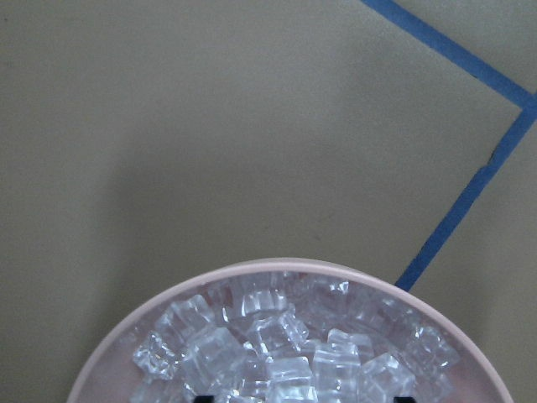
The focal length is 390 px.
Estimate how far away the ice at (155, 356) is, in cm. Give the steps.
Real size ≈ 2.4 cm
Edges: (141, 344), (174, 373)
Size in the image = √((174 - 141)² + (373 - 344)²) = 44 px
Depth = focal length · real size / size in the image = 390 · 2.4 / 44 = 21.3 cm
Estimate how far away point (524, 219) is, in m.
0.241
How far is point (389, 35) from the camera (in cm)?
23.4
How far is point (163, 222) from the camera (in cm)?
25.4
